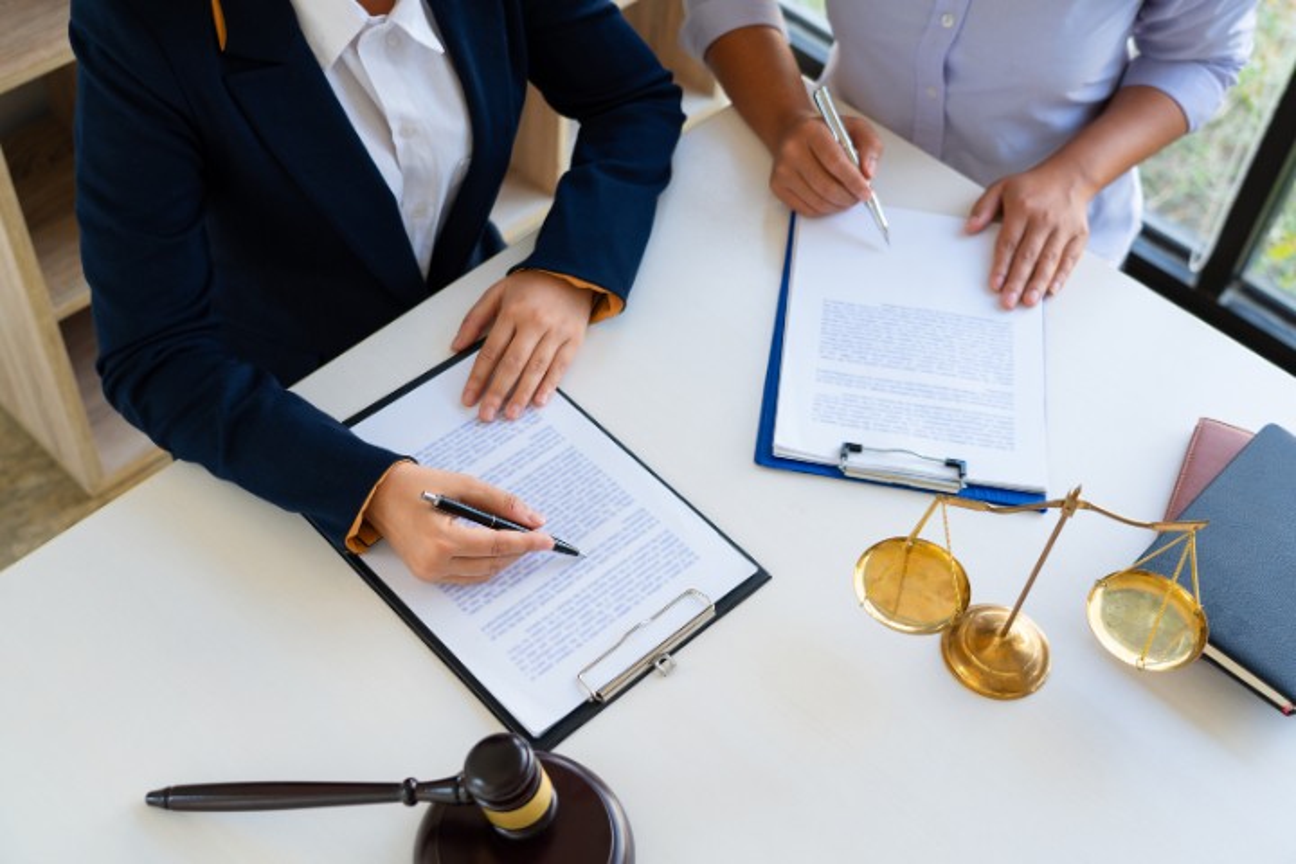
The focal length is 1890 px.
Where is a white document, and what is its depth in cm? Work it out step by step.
Position in the image: (555, 589)
Endpoints: (400, 398), (648, 647)
Span in pixels = √((648 − 400)² + (647 − 398)²) = 351 px
Real span ≈ 27.5 cm
Distance from the camera = focal length × real span ÷ span in pixels = 1890 × 27.5 ÷ 351 = 148.1 cm
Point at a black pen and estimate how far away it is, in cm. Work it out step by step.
Position in the image: (486, 519)
Endpoints: (422, 495), (578, 551)
Span in pixels = √((578 − 422)² + (551 − 495)²) = 166 px
Real span ≈ 12.7 cm
Distance from the camera = focal length × real span ÷ span in pixels = 1890 × 12.7 ÷ 166 = 144.6 cm
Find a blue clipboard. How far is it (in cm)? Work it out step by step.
Position in the image: (828, 468)
Endpoints: (767, 364), (1037, 501)
Span in pixels = √((1037 − 767)² + (501 − 364)²) = 303 px
Real span ≈ 25.0 cm
Distance from the camera = focal length × real span ÷ span in pixels = 1890 × 25.0 ÷ 303 = 155.9 cm
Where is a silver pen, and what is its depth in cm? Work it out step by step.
Position in the image: (850, 152)
Endpoints: (818, 89), (890, 243)
Span in pixels = √((890 − 818)² + (243 − 89)²) = 170 px
Real span ≈ 15.8 cm
Distance from the camera = focal length × real span ÷ span in pixels = 1890 × 15.8 ÷ 170 = 175.7 cm
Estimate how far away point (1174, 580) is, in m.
1.44
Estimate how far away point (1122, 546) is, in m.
1.52
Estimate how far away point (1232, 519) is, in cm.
148.4
